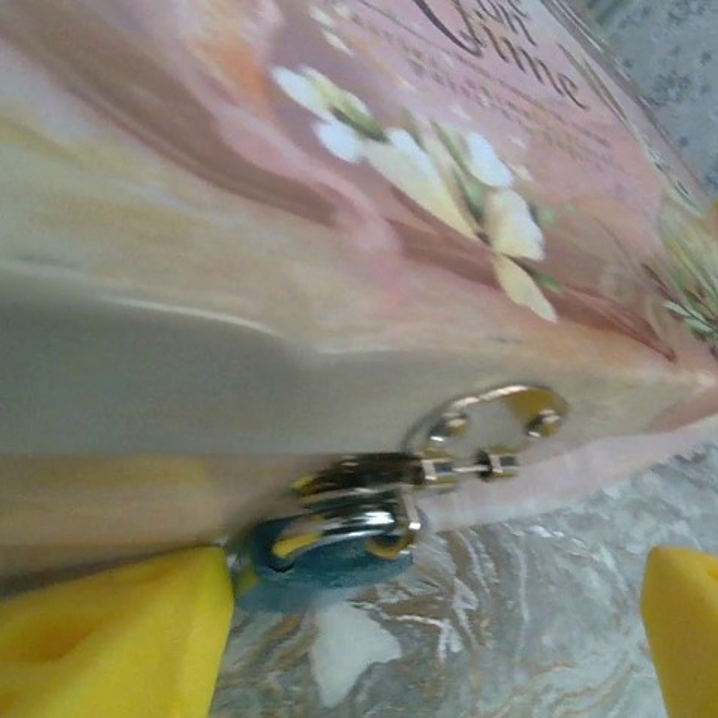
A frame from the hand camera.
**From the wrist cam's point of view, where is the padlock located at (328, 539) relative to the gripper's aim, horizontally and vertically?**
left by 0.014 m; up by 0.015 m

**What's the distance to the padlock located at (328, 539) from the camera position?**
about 0.079 m

